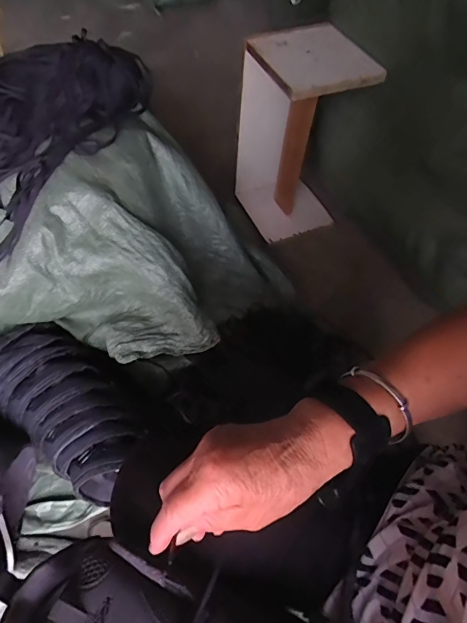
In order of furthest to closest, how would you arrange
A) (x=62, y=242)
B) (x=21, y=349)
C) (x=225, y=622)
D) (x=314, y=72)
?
(x=314, y=72)
(x=21, y=349)
(x=62, y=242)
(x=225, y=622)

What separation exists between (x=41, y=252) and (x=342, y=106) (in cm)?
70.6

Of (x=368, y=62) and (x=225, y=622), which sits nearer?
(x=225, y=622)

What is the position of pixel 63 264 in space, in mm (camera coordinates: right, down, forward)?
(-274, -76, 637)

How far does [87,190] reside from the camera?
62.7 centimetres

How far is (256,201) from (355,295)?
0.39 metres

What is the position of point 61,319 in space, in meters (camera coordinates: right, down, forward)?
(-0.345, 0.017, 0.791)

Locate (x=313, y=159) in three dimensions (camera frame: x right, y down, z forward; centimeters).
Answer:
(21.5, -40.9, 107.1)

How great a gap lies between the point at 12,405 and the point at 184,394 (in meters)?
0.29

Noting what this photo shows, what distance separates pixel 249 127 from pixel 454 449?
0.81m

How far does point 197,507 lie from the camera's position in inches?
9.91

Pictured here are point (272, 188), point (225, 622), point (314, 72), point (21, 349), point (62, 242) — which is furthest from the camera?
point (272, 188)

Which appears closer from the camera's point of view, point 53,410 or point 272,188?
point 53,410

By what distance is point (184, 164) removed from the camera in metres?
0.78

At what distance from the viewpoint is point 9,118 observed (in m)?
0.62

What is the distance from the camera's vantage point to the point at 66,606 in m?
0.26

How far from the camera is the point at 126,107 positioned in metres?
0.71

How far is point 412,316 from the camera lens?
98.2cm

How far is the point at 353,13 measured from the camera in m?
0.78

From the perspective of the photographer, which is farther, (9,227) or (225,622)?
(9,227)

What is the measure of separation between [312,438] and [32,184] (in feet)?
1.89

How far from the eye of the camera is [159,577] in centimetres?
28.0

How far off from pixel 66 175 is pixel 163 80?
4.990ft
